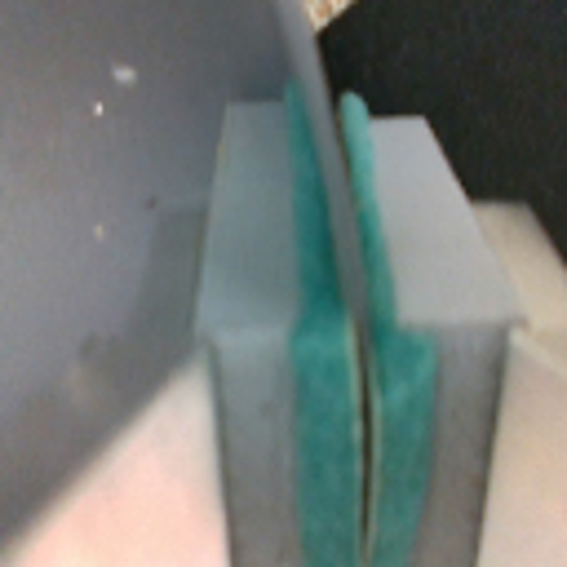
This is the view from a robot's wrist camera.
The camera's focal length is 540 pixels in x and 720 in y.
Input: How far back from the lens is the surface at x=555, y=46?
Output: roughly 6.6 cm
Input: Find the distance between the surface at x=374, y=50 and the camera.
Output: roughly 6.8 cm
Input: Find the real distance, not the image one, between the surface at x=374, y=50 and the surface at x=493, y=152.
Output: roughly 1.9 cm
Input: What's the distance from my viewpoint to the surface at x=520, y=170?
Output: roughly 7.2 cm
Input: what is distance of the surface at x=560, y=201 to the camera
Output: roughly 7.3 cm
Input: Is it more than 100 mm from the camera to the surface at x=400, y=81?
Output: nope
